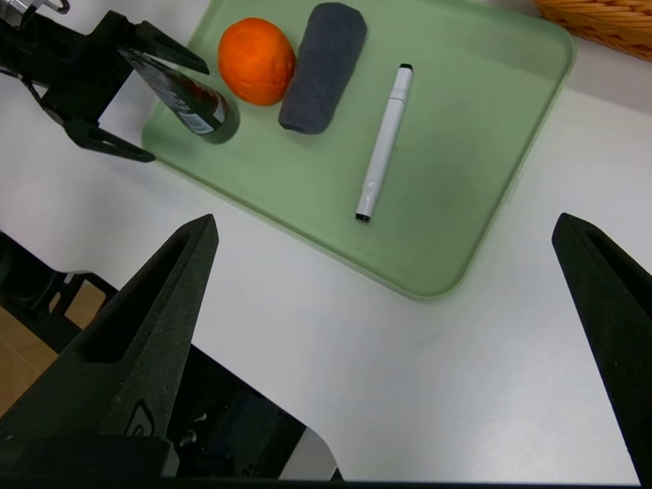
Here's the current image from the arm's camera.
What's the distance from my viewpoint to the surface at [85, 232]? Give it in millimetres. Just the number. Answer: 511
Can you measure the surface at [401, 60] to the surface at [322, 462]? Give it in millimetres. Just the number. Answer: 418
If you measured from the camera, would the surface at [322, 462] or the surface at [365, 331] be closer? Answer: surface at [365, 331]
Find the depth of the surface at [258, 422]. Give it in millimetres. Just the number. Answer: 519
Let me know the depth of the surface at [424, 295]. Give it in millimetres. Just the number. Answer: 374
